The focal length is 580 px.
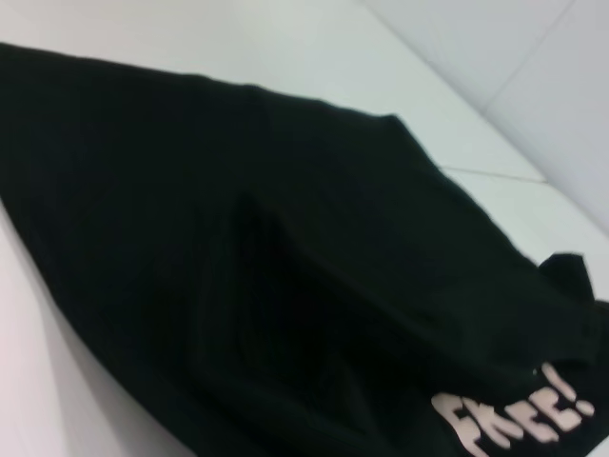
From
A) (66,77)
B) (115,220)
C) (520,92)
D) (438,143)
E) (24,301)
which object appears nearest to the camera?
(24,301)

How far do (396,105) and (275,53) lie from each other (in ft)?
0.696

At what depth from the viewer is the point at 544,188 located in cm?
93.1

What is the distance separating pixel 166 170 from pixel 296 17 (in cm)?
59.7

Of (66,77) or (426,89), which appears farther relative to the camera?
(426,89)

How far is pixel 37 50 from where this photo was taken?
0.432 m

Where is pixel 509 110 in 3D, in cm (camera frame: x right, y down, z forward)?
(36.7, -21.0, 101.6)

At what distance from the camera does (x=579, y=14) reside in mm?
936

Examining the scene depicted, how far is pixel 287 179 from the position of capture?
479 millimetres

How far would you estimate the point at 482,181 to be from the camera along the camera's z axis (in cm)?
78.8

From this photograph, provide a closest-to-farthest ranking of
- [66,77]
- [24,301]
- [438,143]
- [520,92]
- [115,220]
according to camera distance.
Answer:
[24,301] < [115,220] < [66,77] < [438,143] < [520,92]

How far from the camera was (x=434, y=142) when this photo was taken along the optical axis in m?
0.803

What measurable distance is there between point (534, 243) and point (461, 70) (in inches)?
19.13

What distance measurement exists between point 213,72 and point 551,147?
633 millimetres

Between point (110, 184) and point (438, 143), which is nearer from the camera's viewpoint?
point (110, 184)

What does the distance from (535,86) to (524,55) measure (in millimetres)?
58

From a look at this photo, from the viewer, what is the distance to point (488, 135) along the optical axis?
1.002 m

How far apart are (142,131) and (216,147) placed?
60 mm

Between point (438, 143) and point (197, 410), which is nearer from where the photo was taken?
point (197, 410)

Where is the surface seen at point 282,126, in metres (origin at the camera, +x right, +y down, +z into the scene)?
(-0.015, -0.097, 0.531)

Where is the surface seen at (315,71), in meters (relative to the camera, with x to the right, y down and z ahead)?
(0.022, -0.208, 0.756)

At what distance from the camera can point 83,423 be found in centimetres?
23.9

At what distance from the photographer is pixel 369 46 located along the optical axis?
1.032m
